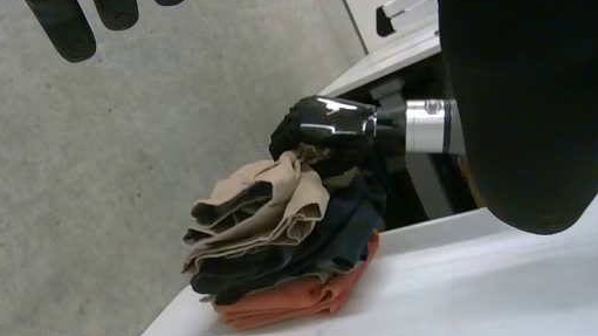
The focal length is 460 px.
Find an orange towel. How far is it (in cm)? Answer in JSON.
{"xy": [303, 297], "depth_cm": 56.8}
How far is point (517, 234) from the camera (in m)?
0.548
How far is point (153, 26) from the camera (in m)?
1.122
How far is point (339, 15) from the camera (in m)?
2.479
